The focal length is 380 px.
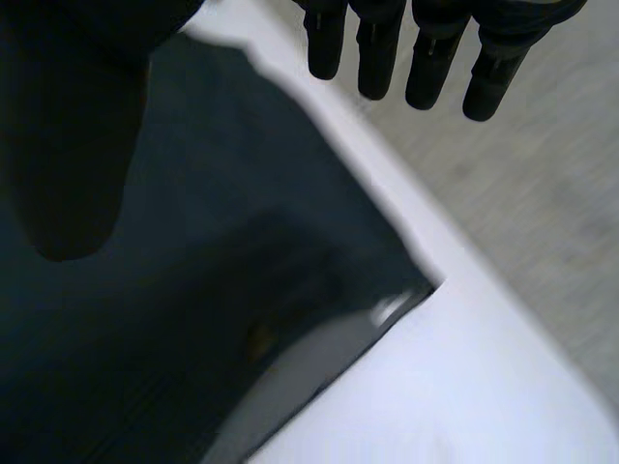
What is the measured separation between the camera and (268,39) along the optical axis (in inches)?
26.69

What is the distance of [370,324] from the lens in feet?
1.123

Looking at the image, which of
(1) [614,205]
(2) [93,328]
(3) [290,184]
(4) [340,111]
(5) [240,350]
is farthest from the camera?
(4) [340,111]

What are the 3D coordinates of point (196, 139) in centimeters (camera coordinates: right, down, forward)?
(-10.0, -8.2, 34.8)

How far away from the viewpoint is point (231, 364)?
23.8 cm

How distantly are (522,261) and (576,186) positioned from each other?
134 mm

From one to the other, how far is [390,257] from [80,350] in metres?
0.320

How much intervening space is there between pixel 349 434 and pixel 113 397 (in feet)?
0.505

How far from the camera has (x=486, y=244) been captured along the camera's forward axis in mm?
620

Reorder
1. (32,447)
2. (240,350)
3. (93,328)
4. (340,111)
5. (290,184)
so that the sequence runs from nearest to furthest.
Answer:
(32,447) → (93,328) → (240,350) → (290,184) → (340,111)

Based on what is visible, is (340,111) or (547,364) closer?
(547,364)

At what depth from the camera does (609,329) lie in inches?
21.46

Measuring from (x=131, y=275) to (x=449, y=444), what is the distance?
0.281 metres

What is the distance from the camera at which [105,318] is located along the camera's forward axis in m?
0.210

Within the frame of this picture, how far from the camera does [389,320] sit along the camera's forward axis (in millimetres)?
364

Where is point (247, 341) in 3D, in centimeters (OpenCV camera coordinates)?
(-3.9, 7.5, 25.3)

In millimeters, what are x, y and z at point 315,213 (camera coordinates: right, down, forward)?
(10, -16, 379)

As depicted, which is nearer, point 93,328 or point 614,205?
point 93,328

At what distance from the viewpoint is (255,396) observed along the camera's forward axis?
23.5cm

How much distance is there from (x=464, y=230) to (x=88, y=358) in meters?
0.585

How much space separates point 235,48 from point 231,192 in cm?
32.4

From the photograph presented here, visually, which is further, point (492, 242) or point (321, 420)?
point (492, 242)

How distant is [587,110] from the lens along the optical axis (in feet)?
1.678
